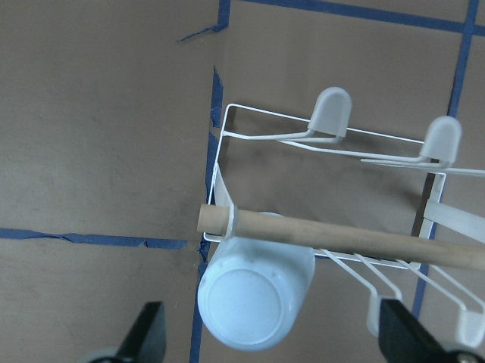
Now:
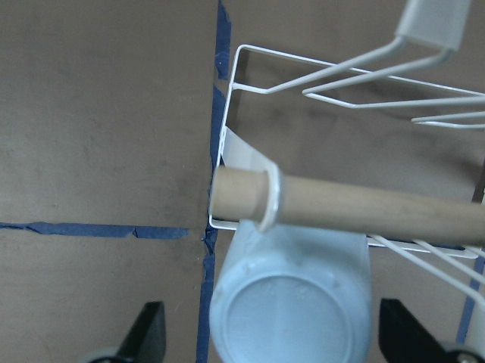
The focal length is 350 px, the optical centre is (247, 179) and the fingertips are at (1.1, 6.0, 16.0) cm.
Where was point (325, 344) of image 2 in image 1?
[268, 312]
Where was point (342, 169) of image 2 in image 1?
[308, 196]
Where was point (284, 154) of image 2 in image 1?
[263, 184]
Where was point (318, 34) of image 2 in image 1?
[288, 95]
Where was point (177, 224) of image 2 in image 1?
[179, 237]
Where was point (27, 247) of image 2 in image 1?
[62, 253]
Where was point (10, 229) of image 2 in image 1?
[50, 238]
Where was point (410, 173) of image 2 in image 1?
[362, 200]
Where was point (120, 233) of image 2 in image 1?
[134, 243]
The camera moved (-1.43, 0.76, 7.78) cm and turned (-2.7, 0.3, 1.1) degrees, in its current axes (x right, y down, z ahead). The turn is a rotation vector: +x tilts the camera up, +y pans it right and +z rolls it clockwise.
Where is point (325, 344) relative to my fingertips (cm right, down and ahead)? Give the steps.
In image 1: (268, 312)
Lens distortion: small
Without the rotation = (268, 312) rotated by (2.7, -0.3, -1.1) degrees = (268, 293)
Shift in x = 268 - 325 = -57 px
Pixels from centre = 268 - 247 = 21 px
Depth = (focal length * move right - pixels from centre * move ahead) / shift = (350 * (-1.43) - 21 * 7.78) / (-57) = (-500.5 - 163.38) / (-57) = -663.88 / (-57) = 11.6 cm
Right of the camera = (x - centre x) * depth / focal length = (325 - 247) * 11.6 / 350 = 2.6 cm
Down from the camera = (y - centre y) * depth / focal length = (344 - 179) * 11.6 / 350 = 5.5 cm
Offset = (right, down, depth) - fingertips = (2.6, 5.5, 11.6) - (1.1, 6.0, 16.0) = (1.5, -0.5, -4.4) cm
Between the fingers? maybe
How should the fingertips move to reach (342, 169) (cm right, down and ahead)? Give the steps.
In image 1: (308, 196)
Lens distortion: small
Without the rotation = (308, 196) rotated by (2.7, -0.3, -1.1) degrees = (306, 178)
Shift in x = 306 - 342 = -36 px
Pixels from centre = 306 - 247 = 59 px
Depth = (focal length * move right - pixels from centre * move ahead) / shift = (350 * (-1.43) - 59 * 7.78) / (-36) = (-500.5 - 459.02) / (-36) = -959.52 / (-36) = 26.7 cm
Right of the camera = (x - centre x) * depth / focal length = (342 - 247) * 26.7 / 350 = 7.2 cm
Down from the camera = (y - centre y) * depth / focal length = (169 - 179) * 26.7 / 350 = -0.8 cm
Offset = (right, down, depth) - fingertips = (7.2, -0.8, 26.7) - (1.1, 6.0, 16.0) = (6.1, -6.8, 10.7) cm
Between the fingers? no
